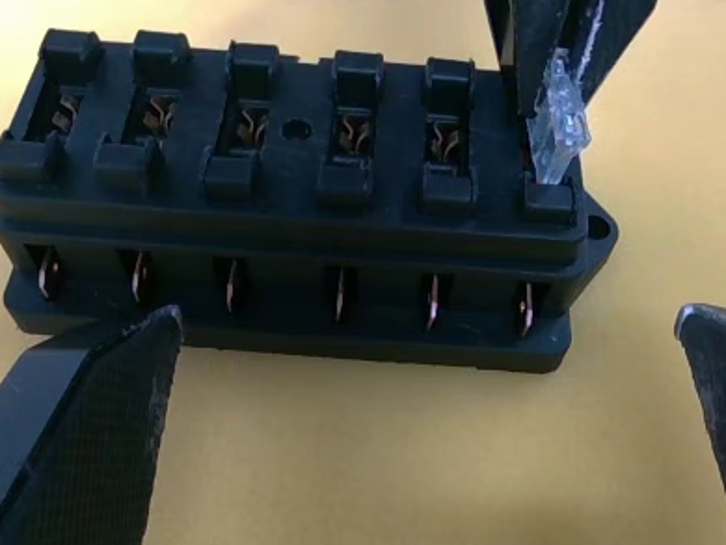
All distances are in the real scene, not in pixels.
the spot at (540, 287) ↔ the spot at (360, 227) distance: 1.2 in.
measured depth of the spot at (429, 456): 4.6 in.
the spot at (425, 58) distance to camera: 6.3 in.
